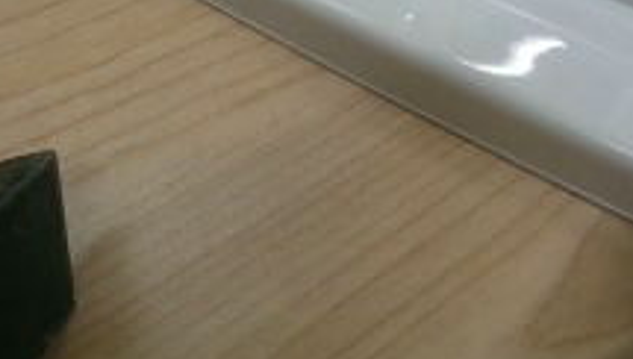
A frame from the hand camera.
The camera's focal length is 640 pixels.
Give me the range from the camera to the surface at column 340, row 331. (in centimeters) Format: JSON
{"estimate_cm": 9.8}
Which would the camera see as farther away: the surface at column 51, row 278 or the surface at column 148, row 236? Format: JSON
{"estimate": "surface at column 148, row 236"}
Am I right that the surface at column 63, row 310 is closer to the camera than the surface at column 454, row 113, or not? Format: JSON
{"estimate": true}
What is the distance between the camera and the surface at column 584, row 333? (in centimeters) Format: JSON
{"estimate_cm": 9.8}
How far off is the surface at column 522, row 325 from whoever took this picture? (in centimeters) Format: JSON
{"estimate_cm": 9.8}
